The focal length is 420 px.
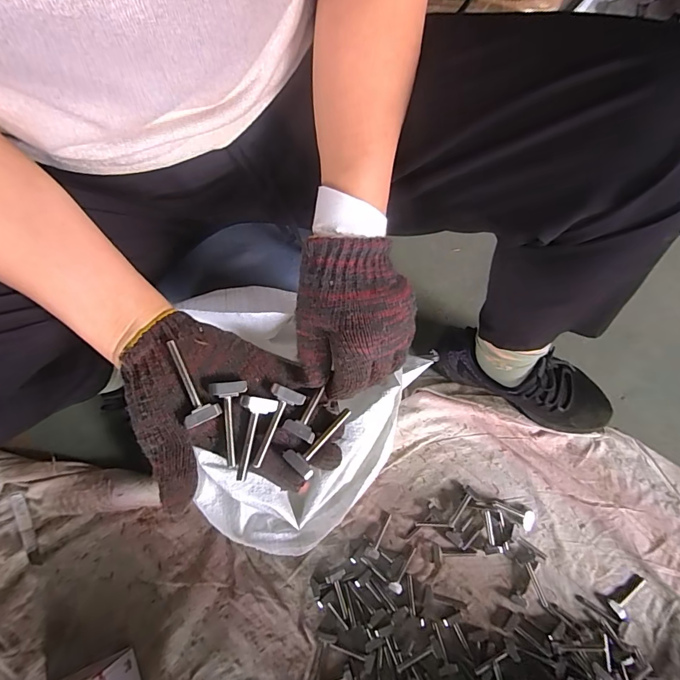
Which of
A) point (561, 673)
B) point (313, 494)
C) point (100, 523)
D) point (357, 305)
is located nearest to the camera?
point (357, 305)

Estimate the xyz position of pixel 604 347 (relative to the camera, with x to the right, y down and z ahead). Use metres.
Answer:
(0.388, 0.012, 0.611)

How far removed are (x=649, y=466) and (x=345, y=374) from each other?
0.540 metres

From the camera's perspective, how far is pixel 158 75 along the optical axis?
212 mm

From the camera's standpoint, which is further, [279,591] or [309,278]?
[279,591]

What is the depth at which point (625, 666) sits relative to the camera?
526 millimetres

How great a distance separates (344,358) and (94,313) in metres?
0.172

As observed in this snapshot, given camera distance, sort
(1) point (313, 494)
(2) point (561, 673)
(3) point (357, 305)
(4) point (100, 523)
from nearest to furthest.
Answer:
1. (3) point (357, 305)
2. (1) point (313, 494)
3. (2) point (561, 673)
4. (4) point (100, 523)

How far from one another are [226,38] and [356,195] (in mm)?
113

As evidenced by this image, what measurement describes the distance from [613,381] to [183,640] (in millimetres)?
697

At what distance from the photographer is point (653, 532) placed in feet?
1.859

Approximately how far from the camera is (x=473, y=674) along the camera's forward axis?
533 millimetres

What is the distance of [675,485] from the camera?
1.908ft

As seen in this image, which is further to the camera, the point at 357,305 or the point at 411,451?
the point at 411,451

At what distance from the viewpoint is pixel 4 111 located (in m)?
0.250

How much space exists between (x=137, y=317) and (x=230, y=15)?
0.190m

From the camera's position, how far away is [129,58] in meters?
0.194

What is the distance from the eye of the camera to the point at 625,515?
564 millimetres

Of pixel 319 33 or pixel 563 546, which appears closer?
pixel 319 33

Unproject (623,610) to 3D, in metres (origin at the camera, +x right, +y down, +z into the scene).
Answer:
(0.371, 0.354, 0.545)

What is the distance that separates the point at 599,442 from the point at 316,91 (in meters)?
0.578

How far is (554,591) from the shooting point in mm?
558

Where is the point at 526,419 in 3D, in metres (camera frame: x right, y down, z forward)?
(0.265, 0.113, 0.590)
